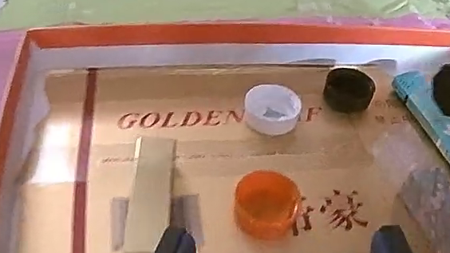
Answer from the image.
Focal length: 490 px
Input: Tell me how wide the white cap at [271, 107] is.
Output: About 0.031 meters
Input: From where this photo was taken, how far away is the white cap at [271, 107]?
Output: About 0.265 meters
